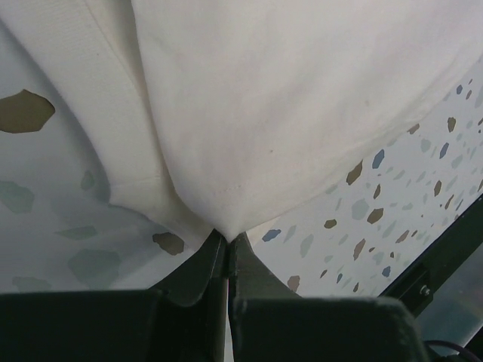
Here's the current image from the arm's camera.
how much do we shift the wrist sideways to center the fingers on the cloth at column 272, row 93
22 mm to the right
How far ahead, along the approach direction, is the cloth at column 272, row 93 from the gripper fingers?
51 mm
